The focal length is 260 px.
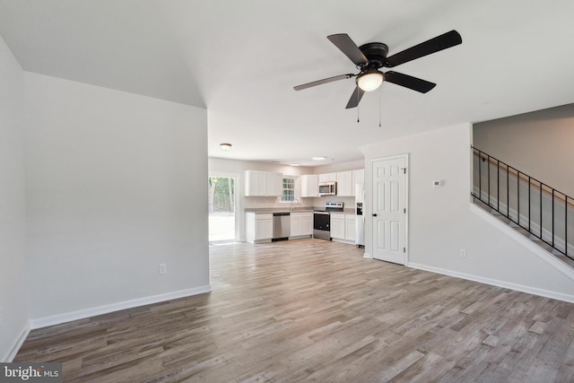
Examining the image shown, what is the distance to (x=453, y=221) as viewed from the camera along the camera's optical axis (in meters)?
4.17

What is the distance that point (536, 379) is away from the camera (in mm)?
1796

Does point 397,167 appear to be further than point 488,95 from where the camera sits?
Yes

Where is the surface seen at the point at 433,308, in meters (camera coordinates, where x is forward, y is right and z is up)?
(2.95, 1.69, -1.34)

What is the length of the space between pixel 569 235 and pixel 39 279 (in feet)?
22.8

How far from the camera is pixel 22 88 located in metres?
2.45

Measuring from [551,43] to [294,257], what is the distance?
186 inches

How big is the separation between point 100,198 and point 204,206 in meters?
1.15

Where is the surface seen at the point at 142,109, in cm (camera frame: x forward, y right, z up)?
(307, -174, 98)

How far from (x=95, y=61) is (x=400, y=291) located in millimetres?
4305

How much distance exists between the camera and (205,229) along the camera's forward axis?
3.48 m

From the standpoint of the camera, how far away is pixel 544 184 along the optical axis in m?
3.98

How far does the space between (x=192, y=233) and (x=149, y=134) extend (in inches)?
53.2

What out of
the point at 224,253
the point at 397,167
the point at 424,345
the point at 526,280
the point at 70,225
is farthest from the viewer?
the point at 224,253

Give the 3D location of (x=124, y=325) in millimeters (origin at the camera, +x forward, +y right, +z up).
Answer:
(2551, -1621, -1330)

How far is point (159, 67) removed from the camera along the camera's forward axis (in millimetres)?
2422

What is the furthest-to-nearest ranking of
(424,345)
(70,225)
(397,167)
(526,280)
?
1. (397,167)
2. (526,280)
3. (70,225)
4. (424,345)

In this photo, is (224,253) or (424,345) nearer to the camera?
(424,345)

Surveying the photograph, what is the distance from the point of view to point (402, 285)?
3703 millimetres

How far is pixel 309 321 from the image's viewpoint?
2633mm

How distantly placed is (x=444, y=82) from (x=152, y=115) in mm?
3332

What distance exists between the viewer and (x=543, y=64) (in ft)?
7.62

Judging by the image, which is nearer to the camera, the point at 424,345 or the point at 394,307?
the point at 424,345
